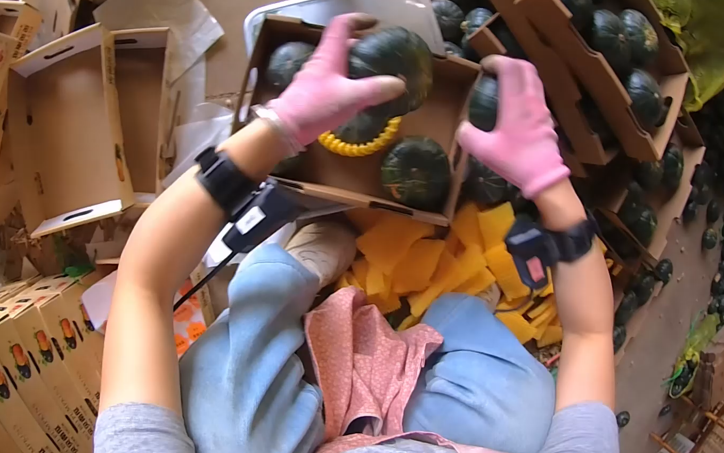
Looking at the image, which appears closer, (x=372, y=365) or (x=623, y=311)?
(x=372, y=365)

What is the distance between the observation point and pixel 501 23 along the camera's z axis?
38.9 cm

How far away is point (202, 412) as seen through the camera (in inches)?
7.61

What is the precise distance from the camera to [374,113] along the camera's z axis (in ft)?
1.053

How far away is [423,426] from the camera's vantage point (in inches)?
12.16

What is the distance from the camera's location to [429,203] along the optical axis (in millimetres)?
423

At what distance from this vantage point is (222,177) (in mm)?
252

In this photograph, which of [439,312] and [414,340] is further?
[439,312]

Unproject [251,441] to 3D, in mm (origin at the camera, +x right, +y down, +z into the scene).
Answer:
(-77, 160, 191)

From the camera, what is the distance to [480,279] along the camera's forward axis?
1.877 feet

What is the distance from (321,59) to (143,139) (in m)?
0.397

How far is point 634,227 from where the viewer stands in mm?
469

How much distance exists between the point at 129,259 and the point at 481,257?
20.64 inches

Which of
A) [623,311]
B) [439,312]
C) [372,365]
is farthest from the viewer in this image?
[623,311]

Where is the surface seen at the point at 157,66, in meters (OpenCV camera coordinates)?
(-0.345, -0.262, 0.422)

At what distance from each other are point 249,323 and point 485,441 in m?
0.250

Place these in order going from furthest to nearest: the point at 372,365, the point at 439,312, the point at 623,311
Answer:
the point at 623,311, the point at 439,312, the point at 372,365

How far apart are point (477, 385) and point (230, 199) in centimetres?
29.7

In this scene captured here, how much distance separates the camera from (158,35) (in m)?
0.402

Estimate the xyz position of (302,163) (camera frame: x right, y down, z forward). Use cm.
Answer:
(-8.3, -8.8, 45.0)

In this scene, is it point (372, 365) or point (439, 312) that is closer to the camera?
point (372, 365)

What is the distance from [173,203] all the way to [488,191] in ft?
1.609

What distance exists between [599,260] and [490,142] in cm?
17.2
